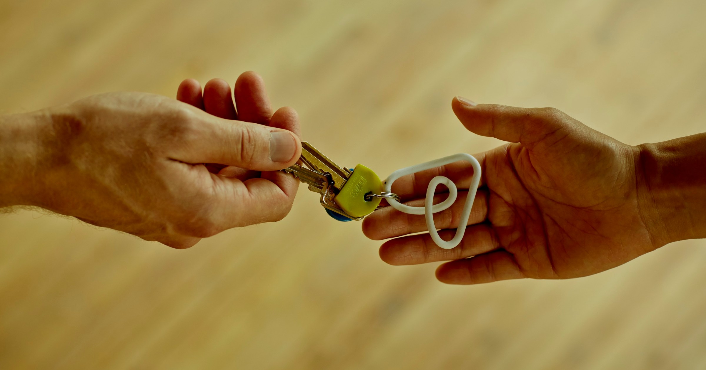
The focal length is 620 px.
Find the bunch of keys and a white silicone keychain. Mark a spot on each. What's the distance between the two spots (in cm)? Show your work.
Bunch of keys: pixel (339, 185), depth ≈ 39.9 cm
White silicone keychain: pixel (431, 196), depth ≈ 38.7 cm
Offset in the image plane ≈ 5.7 cm
Depth offset = 39.9 - 38.7 = 1.2 cm
Straight-line distance = √(offset in the image plane² + depth offset²) = √(5.7² + 1.2²) = 5.8 cm
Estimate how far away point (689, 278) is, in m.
0.542
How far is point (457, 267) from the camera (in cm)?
46.9
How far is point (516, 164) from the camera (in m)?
0.445
